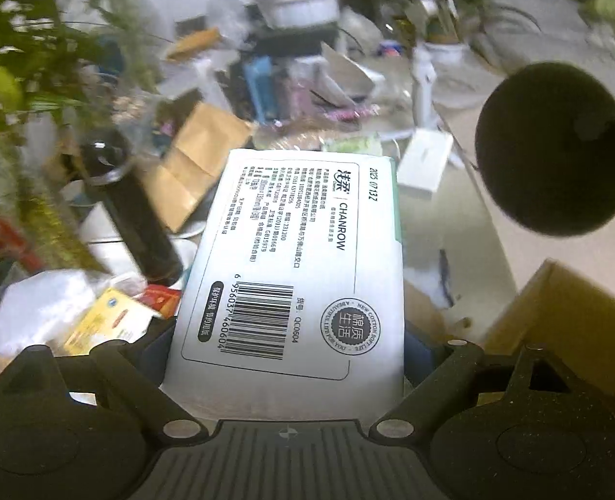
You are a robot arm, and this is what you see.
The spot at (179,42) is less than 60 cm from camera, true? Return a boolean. False
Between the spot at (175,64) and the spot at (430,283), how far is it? About 80.6 cm.
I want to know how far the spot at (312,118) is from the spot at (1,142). About 54.9 cm.
